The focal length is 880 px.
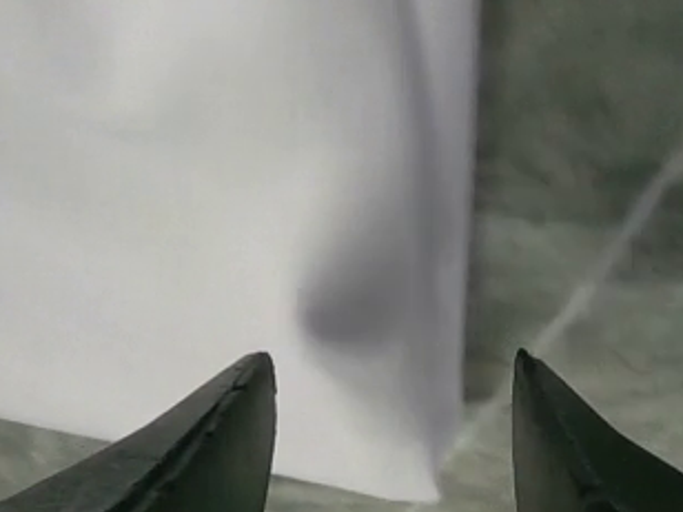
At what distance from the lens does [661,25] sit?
0.391ft

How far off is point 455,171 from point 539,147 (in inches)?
0.61

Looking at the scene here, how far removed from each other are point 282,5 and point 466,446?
0.117 meters

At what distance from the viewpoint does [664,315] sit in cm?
15.7

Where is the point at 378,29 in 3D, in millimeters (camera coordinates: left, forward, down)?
(-6, 129, -33)

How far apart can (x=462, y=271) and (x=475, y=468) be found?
0.068 metres

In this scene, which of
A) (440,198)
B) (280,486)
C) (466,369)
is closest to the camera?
(440,198)

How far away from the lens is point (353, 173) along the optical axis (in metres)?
0.147

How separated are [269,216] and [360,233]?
1.7 centimetres

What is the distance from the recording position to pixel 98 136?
0.160m

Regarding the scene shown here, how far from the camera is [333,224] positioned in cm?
15.6

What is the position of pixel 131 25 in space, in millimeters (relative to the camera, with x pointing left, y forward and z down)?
(32, 140, -36)

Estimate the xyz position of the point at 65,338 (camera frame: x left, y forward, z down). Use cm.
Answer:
(6.1, 20.1, 1.8)

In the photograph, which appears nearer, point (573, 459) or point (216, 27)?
point (573, 459)

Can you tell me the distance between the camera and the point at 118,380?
20.4cm

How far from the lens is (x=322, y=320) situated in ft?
0.565

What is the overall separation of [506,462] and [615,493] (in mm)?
123

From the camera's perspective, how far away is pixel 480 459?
0.206 metres

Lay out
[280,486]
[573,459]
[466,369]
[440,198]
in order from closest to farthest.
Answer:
[573,459], [440,198], [466,369], [280,486]

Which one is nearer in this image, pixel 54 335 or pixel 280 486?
pixel 54 335

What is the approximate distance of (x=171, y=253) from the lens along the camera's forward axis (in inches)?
6.94

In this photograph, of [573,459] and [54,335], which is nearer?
[573,459]

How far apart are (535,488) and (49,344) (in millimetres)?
130
